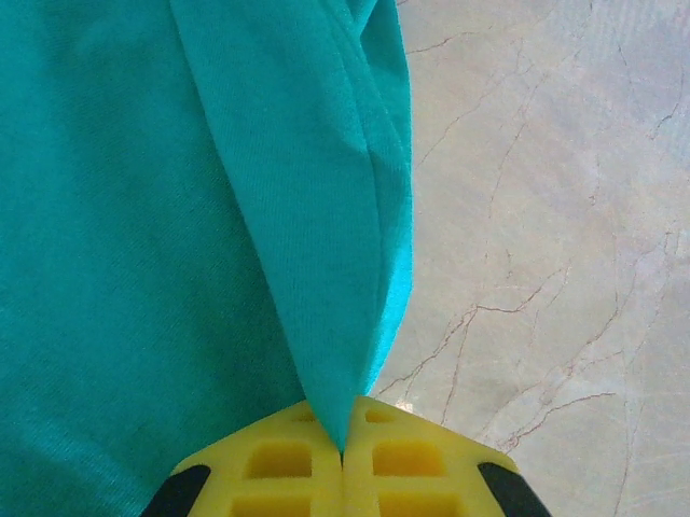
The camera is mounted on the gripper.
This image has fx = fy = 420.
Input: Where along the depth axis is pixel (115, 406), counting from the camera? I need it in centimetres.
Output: 8.0 cm
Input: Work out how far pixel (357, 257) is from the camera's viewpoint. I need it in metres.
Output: 0.092 m
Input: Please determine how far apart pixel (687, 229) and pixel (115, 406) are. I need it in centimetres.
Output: 22.2 cm
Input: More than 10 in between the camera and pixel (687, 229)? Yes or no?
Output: no
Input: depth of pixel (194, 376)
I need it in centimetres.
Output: 8.7 cm
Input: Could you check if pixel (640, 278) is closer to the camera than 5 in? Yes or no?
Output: no
